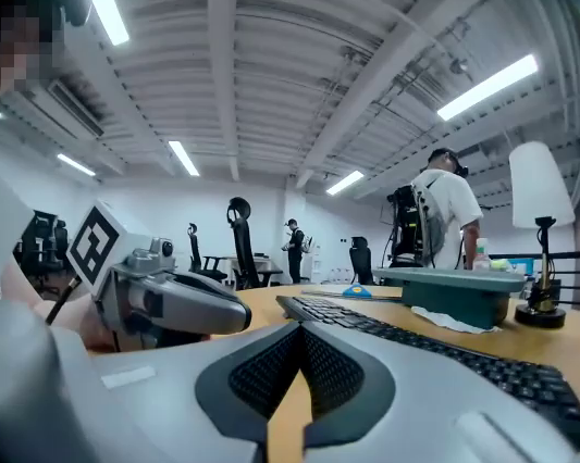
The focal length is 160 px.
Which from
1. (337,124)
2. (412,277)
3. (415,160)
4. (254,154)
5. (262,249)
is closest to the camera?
(412,277)

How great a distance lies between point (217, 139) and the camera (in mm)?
2764

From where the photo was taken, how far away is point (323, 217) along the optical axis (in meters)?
4.24

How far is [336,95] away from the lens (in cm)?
168.4

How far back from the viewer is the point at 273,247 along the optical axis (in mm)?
3978

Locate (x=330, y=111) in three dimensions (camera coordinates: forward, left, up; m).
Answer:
(1.975, -0.523, 1.677)

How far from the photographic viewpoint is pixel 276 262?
12.820 feet

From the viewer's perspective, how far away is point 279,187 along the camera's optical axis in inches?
162.22

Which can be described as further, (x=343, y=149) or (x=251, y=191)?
(x=251, y=191)

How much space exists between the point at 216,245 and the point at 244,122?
8.498 ft

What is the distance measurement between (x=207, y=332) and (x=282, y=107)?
264.0cm

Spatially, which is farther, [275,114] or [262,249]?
[262,249]

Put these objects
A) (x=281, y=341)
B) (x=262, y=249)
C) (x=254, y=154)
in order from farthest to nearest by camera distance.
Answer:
(x=262, y=249) > (x=254, y=154) > (x=281, y=341)

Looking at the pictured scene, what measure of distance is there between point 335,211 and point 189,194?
12.159 ft

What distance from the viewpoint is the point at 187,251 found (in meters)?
3.48

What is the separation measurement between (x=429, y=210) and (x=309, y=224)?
343.9 centimetres

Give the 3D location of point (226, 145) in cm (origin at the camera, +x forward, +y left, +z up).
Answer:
(261.5, 109.6, 148.5)

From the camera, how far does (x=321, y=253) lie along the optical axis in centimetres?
409.5

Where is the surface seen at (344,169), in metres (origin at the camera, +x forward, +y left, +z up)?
(3.514, -1.215, 1.440)

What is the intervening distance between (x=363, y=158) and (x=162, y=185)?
4.68m

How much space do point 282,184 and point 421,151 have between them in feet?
10.28

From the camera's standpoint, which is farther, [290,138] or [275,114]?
[290,138]

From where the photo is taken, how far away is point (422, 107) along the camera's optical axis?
1508 millimetres
